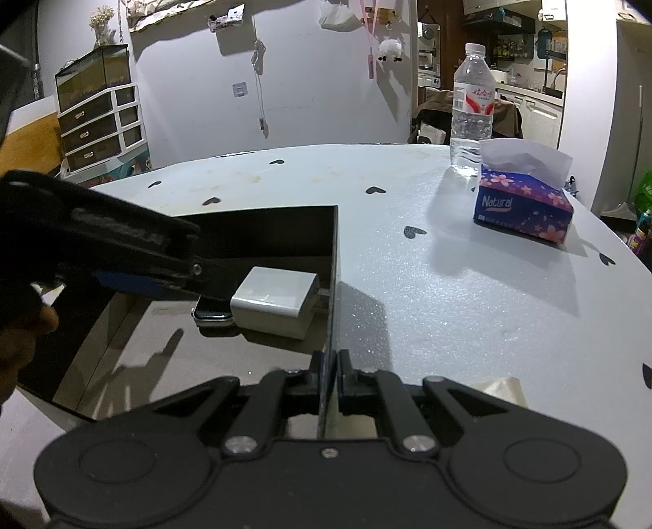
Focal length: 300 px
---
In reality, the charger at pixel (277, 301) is 5.5 cm wide.
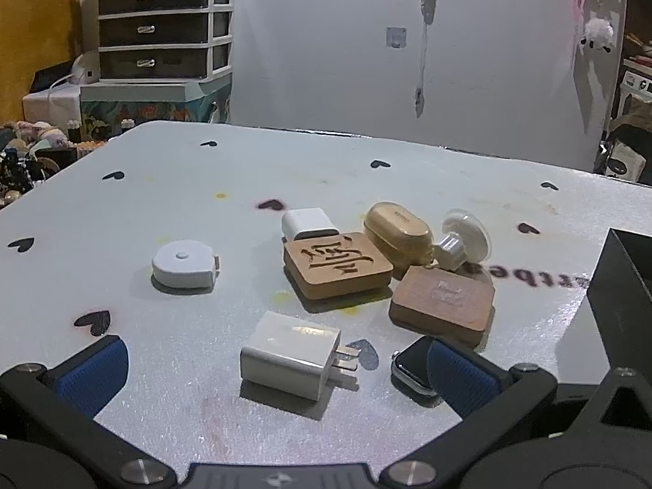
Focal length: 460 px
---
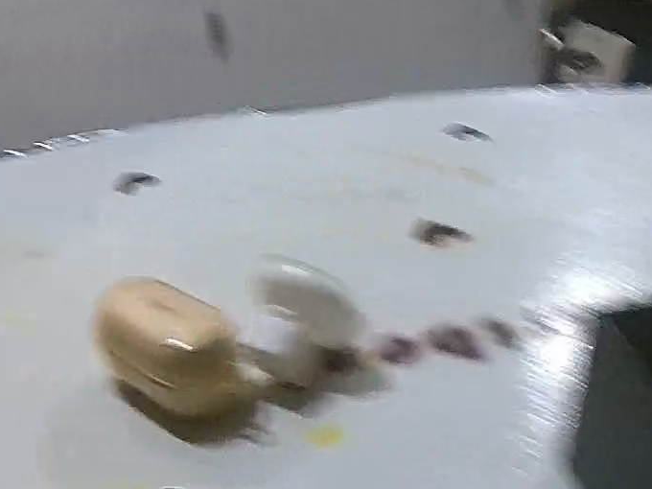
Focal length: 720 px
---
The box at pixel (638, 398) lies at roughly 20.2 cm from the camera.
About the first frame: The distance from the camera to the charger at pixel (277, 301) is 19.2 cm.
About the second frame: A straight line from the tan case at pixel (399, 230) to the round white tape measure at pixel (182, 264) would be 17.9 cm long.
